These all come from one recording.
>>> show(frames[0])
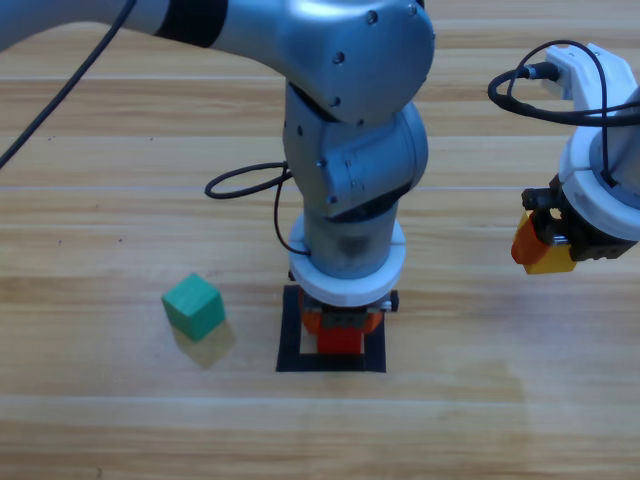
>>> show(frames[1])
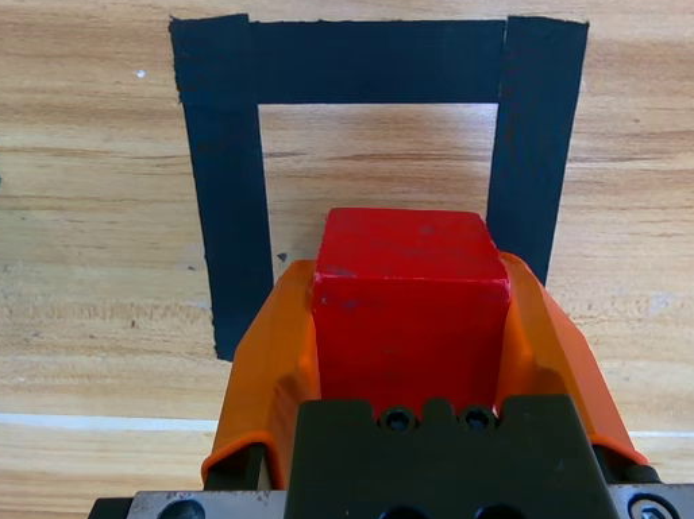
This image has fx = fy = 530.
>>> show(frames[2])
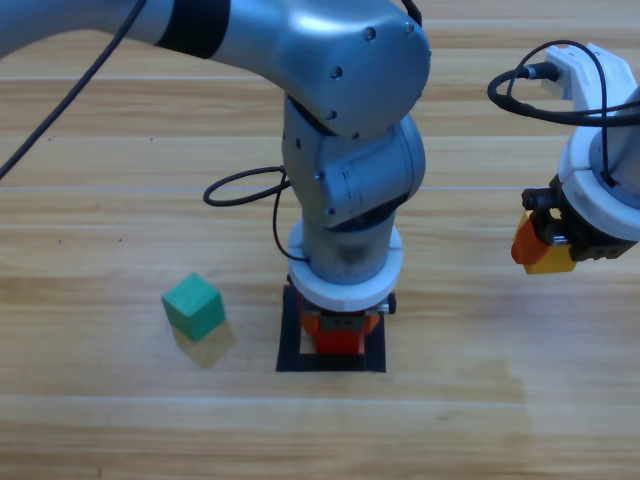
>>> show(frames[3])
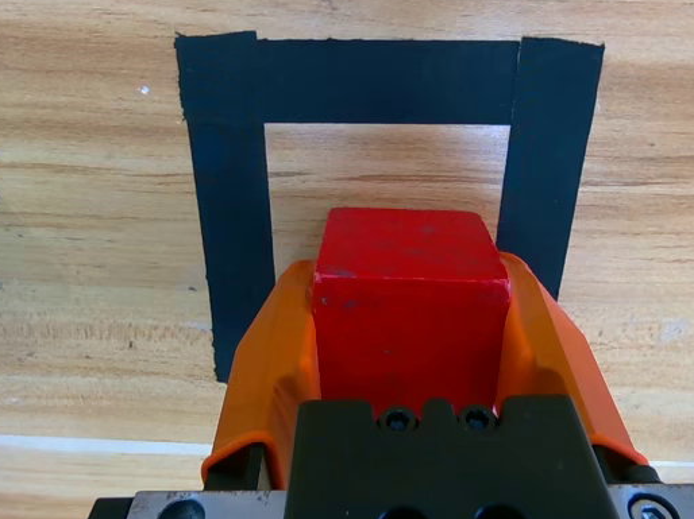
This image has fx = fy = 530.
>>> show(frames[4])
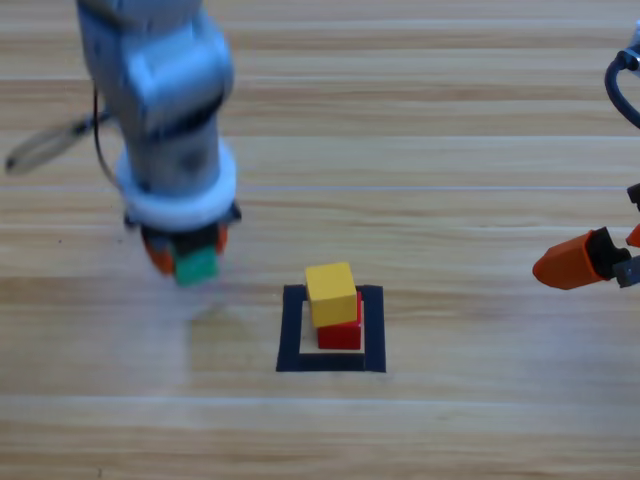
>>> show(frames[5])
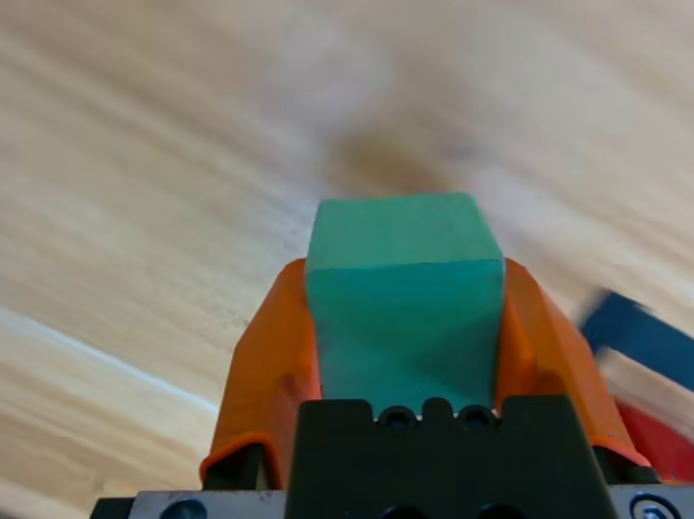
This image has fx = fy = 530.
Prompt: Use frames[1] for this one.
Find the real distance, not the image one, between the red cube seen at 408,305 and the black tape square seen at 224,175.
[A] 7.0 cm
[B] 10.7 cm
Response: [A] 7.0 cm

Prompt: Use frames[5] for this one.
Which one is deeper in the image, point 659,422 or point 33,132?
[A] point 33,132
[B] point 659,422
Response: [B] point 659,422

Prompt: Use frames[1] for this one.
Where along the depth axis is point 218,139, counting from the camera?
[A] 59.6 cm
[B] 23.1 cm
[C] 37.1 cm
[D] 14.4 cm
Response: [D] 14.4 cm

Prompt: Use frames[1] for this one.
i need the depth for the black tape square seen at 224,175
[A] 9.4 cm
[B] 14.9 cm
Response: [B] 14.9 cm

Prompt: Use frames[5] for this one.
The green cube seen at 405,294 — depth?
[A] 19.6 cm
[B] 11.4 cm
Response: [B] 11.4 cm

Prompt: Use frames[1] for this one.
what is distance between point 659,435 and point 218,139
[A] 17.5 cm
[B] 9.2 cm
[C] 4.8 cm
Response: [A] 17.5 cm

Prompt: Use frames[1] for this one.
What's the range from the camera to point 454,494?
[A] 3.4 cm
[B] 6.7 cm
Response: [B] 6.7 cm

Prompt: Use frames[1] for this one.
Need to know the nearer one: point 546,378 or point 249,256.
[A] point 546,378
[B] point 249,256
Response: [A] point 546,378

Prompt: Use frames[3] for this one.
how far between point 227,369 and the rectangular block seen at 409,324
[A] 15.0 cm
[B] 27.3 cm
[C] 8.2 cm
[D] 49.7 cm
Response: [C] 8.2 cm

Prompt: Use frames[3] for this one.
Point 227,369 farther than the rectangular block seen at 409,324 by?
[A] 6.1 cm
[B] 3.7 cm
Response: [A] 6.1 cm

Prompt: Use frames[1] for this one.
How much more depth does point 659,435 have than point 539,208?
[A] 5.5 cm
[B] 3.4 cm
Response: [B] 3.4 cm

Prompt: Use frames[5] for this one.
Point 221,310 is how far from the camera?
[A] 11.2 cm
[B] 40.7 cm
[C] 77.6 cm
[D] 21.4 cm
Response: [D] 21.4 cm

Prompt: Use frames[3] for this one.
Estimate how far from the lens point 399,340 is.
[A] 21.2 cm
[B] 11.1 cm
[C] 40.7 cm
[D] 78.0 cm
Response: [B] 11.1 cm

